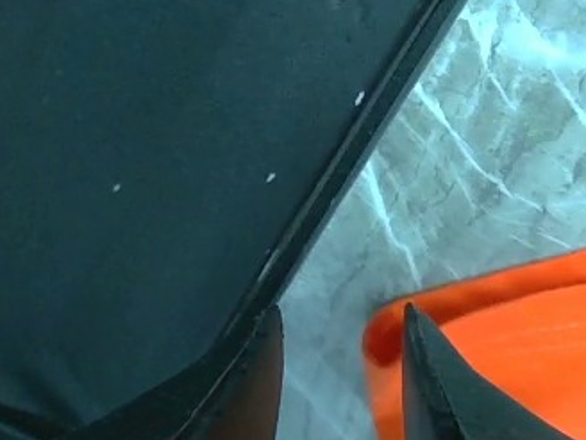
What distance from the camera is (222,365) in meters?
0.111

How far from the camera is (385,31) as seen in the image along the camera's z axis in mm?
147

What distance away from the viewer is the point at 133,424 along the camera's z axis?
8.8cm

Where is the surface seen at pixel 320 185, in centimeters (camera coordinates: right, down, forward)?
(0.7, -0.8, 16.2)

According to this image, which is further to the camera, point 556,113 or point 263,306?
point 263,306

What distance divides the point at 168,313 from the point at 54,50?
0.066 metres

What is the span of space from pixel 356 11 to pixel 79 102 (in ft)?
0.209

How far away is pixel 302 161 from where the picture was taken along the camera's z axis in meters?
0.159

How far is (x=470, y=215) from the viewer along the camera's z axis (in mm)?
160

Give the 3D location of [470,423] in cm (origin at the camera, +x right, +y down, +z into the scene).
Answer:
(2.2, 2.5, 8.4)

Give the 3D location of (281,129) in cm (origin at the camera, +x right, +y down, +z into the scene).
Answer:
(-0.2, -2.0, 15.7)

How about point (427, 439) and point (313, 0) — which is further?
point (313, 0)

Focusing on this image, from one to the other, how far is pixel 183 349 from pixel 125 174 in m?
0.047

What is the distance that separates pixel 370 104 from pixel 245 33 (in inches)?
1.20

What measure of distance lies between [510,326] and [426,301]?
0.021m

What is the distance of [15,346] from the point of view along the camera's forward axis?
0.186 m

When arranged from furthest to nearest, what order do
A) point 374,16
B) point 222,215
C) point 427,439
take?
point 222,215 > point 374,16 > point 427,439

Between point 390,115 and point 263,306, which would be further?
point 263,306

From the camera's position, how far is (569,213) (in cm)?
15.7

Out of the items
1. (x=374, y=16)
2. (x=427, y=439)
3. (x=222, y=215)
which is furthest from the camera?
(x=222, y=215)

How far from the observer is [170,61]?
15.4 cm

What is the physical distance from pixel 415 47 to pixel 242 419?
0.279ft

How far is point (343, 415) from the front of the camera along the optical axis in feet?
0.603
